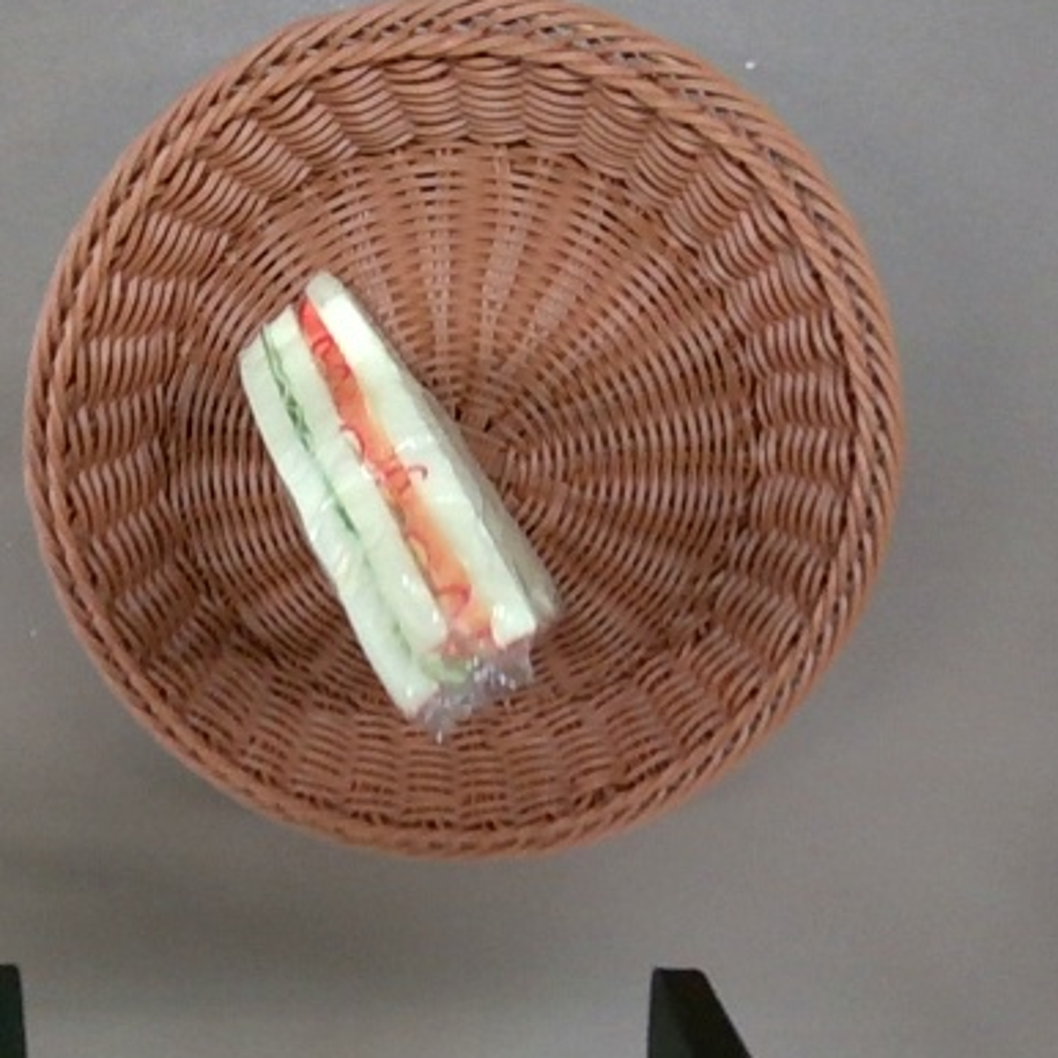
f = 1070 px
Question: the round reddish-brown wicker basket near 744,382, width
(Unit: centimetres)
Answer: 29.0 centimetres

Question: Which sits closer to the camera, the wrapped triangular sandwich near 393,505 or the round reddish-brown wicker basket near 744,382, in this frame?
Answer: The wrapped triangular sandwich

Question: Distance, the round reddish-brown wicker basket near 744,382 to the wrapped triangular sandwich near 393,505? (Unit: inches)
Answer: 5.9 inches

